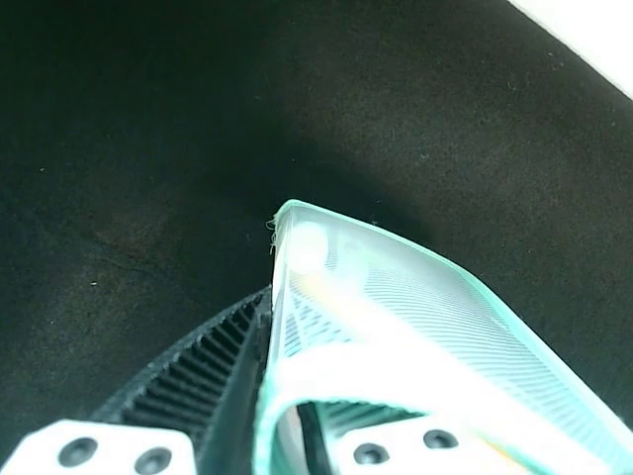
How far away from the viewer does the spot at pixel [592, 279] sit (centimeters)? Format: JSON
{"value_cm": 22.6}
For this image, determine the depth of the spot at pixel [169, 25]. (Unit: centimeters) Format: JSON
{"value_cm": 18.9}
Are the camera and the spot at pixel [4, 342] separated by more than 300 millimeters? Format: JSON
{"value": false}
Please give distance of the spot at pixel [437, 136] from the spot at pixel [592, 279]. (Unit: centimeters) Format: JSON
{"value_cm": 10.9}
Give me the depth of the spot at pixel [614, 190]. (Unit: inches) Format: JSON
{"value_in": 8.7}
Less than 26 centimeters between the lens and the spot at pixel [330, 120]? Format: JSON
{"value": true}
